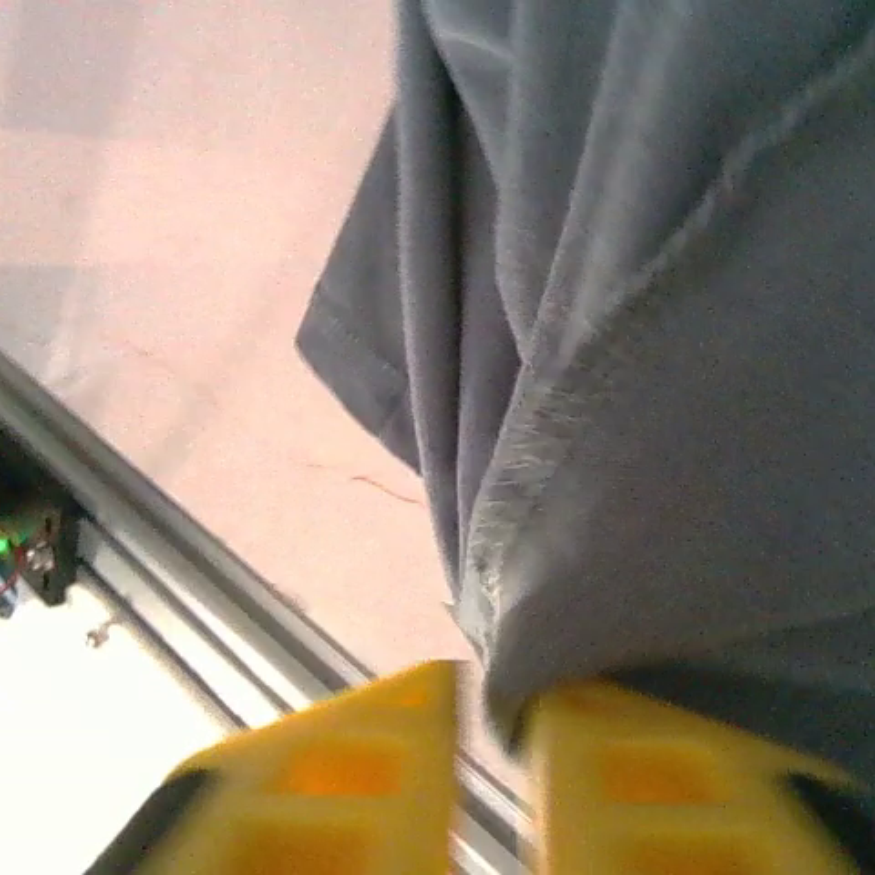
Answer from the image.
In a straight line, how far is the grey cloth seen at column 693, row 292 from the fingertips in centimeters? 6.2 centimetres
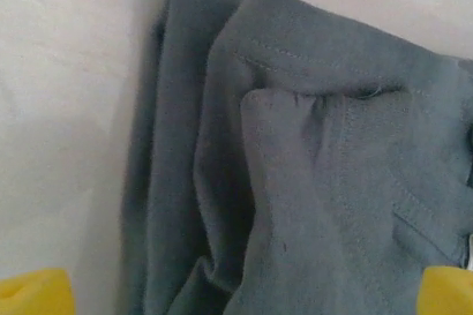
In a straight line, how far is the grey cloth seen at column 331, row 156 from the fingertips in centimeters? 6.5 centimetres
